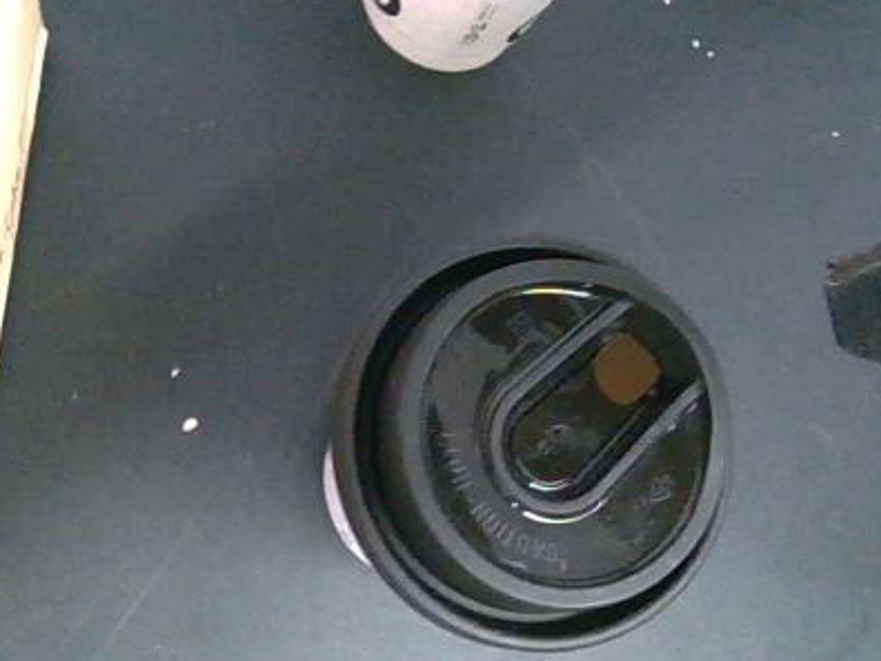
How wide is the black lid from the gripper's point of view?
0.074 meters

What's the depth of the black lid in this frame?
0.178 meters

